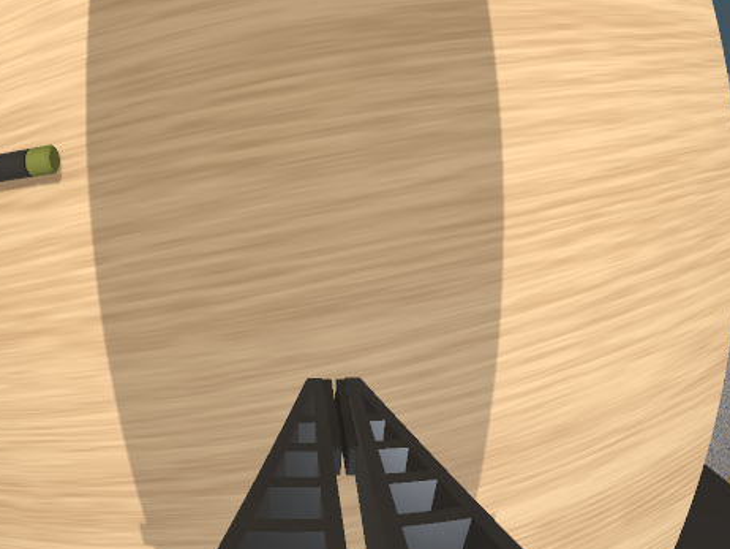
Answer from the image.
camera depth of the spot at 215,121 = 133 millimetres
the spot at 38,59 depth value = 116 millimetres
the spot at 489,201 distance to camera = 156 millimetres
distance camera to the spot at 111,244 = 137 millimetres
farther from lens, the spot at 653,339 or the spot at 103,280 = The spot at 653,339
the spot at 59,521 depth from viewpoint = 160 millimetres
